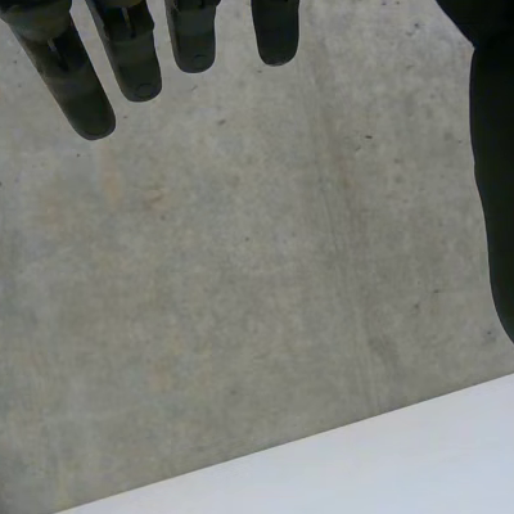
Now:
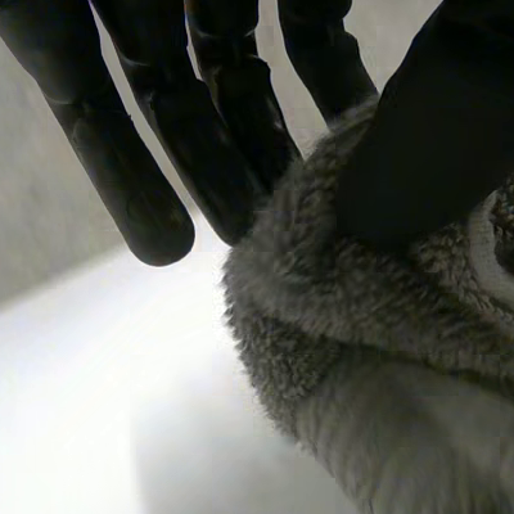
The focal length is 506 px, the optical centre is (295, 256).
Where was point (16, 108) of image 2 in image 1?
[238, 330]
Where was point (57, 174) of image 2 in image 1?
[253, 380]
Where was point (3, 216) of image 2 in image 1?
[208, 405]
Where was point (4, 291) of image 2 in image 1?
[193, 461]
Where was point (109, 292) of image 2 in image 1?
[275, 493]
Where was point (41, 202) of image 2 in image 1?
[237, 399]
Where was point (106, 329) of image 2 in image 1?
out of view
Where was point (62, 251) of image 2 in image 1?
[241, 438]
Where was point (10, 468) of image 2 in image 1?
out of view
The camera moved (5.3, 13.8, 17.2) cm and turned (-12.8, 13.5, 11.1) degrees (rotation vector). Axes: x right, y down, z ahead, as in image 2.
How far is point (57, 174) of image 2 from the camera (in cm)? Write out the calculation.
Match in image 1: (253, 380)
Lens distortion: small
With the camera's turn undone = (253, 380) rotated by (12.8, -13.5, -11.1) degrees = (146, 285)
Parallax in y = 285 - 174 = 111 px
Pixels from centre = 285 - 256 = 29 px
Depth = (focal length * move down - pixels from centre * move ahead) / parallax = (506 * 13.8 - 29 * 17.2) / 111 = (6982.8 - 498.8) / 111 = 6484 / 111 = 58.4 cm
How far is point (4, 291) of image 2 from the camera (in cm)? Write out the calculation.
Match in image 1: (193, 461)
Lens distortion: small
With the camera's turn undone = (193, 461) rotated by (12.8, -13.5, -11.1) degrees = (105, 375)
Parallax in x = 105 - 4 = 101 px
Pixels from centre = 105 - 295 = -190 px
Depth = (focal length * move right - pixels from centre * move ahead) / parallax = (506 * 5.3 - (-190) * 17.2) / 101 = (2681.8 - (-3268)) / 101 = 5949.8 / 101 = 58.9 cm
